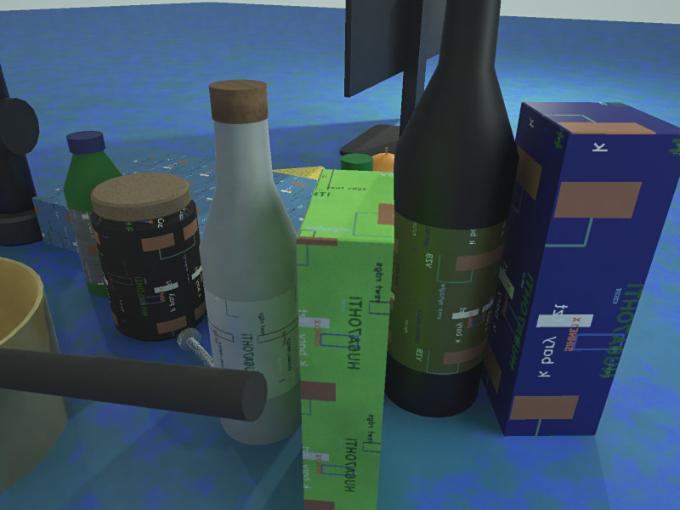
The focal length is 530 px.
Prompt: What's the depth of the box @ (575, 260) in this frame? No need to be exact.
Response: 30cm

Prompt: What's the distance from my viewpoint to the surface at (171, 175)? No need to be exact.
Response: 45cm

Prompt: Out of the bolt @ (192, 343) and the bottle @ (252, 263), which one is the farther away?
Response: the bolt

